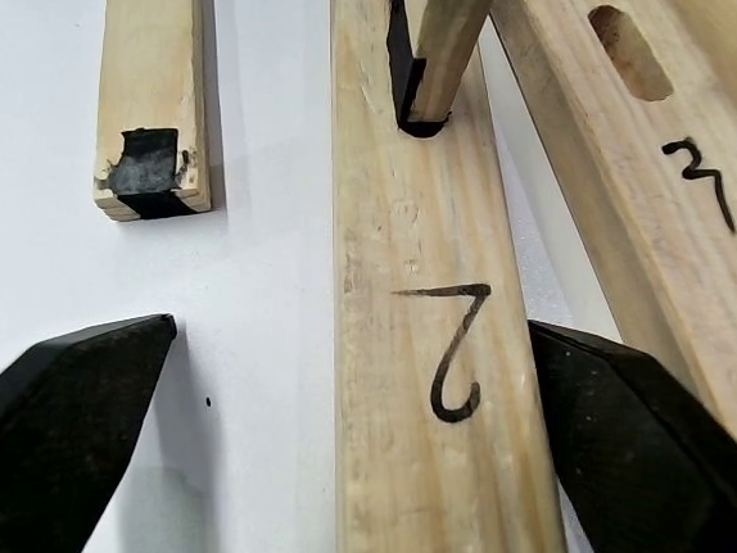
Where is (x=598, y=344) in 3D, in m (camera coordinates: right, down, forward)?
(0.042, 0.012, 0.072)

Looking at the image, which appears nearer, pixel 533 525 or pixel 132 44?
pixel 533 525

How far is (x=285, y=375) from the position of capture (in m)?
0.092

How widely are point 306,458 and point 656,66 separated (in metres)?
0.133

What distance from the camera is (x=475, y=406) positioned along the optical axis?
2.70 inches

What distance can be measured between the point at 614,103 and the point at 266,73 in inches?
3.88

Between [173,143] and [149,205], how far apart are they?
0.056 feet

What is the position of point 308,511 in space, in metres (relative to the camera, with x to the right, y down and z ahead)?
(-0.013, 0.051, 0.082)

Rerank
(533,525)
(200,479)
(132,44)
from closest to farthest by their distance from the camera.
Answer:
(533,525) < (200,479) < (132,44)

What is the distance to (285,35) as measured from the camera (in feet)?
0.434

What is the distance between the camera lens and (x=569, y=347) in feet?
0.237

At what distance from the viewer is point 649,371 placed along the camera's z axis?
0.063 m

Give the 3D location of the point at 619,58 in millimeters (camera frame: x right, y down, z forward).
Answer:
(71, -62, 116)

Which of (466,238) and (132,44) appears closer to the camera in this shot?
(466,238)

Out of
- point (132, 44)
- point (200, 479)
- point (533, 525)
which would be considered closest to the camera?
point (533, 525)

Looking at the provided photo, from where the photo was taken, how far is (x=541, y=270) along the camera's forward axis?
10.8 centimetres

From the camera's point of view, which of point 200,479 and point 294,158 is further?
point 294,158

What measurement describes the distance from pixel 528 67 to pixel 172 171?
4.08 inches

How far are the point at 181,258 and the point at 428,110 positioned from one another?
0.070m

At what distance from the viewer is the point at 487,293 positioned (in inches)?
3.08

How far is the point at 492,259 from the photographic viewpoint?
0.267 feet

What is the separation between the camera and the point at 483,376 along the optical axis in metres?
0.071

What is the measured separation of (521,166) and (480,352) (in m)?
0.071
